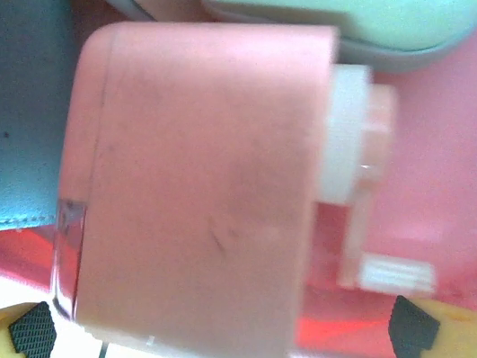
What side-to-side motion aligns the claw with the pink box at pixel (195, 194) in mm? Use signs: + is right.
-6
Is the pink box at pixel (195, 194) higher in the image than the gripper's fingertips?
yes
